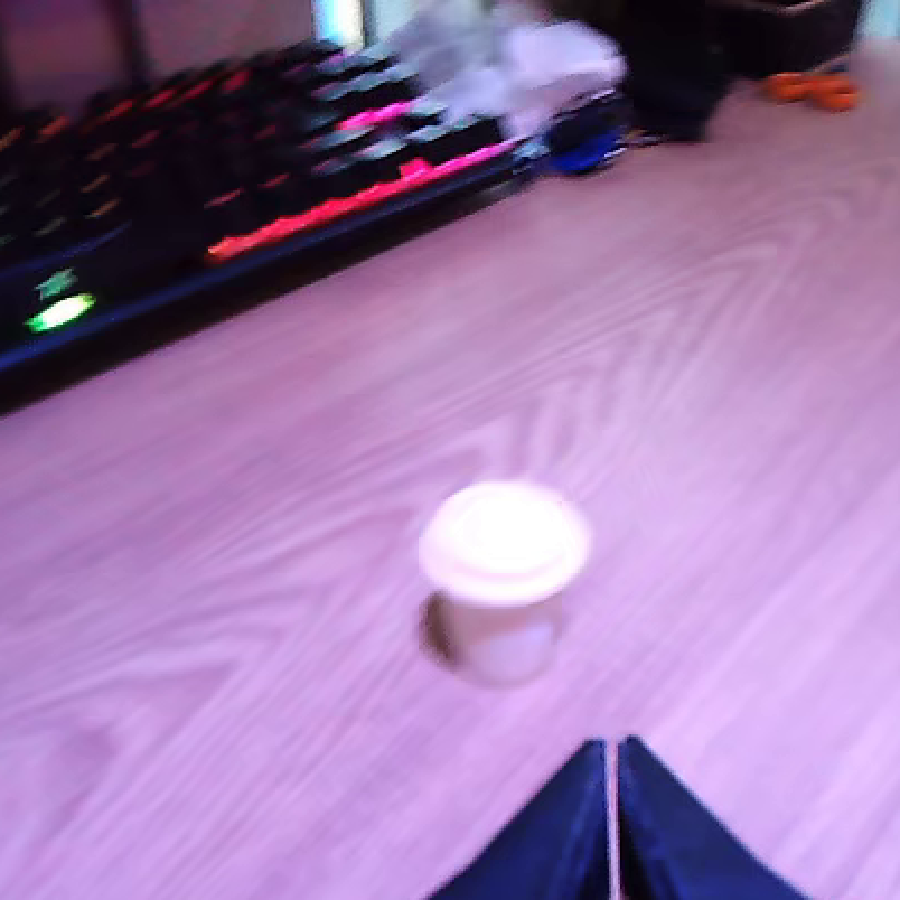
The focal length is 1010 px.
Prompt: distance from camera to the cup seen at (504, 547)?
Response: 224 millimetres

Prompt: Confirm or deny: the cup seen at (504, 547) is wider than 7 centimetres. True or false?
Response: false

